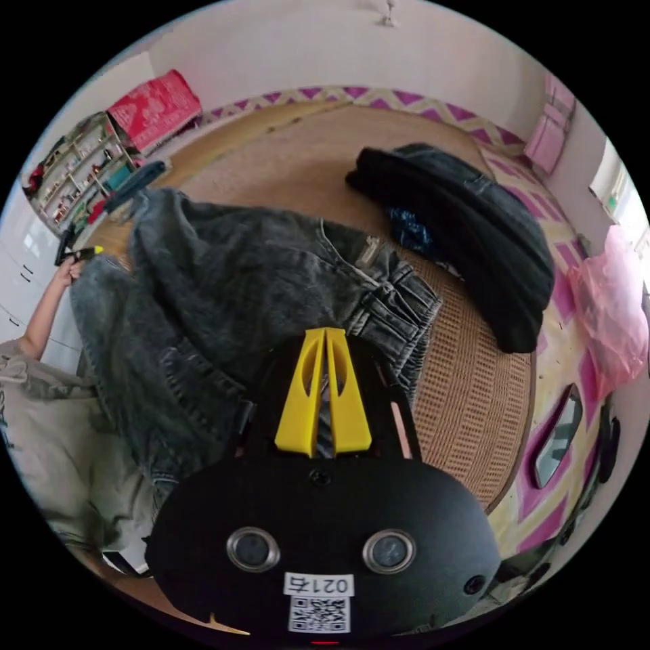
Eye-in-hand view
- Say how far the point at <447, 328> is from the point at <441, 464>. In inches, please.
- Around 6.6 in.
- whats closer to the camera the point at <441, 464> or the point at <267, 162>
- I'd say the point at <441, 464>.
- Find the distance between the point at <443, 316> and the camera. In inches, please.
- I'd say 8.9 in.
